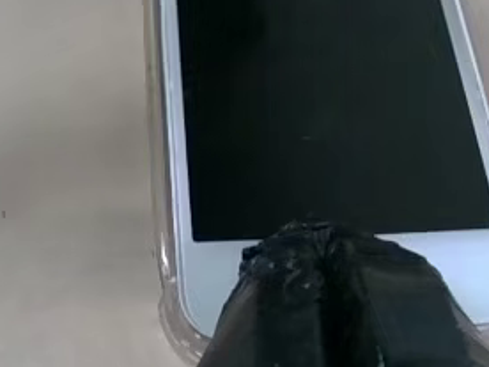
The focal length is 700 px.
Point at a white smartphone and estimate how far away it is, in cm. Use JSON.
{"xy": [321, 96], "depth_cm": 12.3}
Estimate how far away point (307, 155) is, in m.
0.119
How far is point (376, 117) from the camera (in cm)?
12.2
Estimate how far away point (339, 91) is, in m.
0.124
